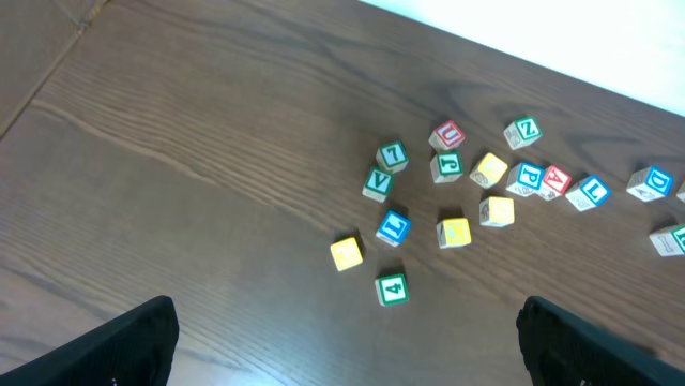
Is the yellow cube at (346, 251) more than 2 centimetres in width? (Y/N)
Y.
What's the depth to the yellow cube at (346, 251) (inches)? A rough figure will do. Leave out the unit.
16
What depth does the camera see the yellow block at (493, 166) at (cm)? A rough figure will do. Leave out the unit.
44
